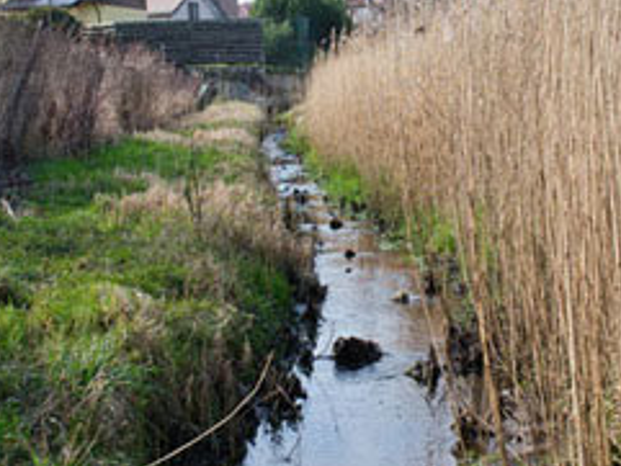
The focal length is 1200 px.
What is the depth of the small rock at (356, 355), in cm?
582.8
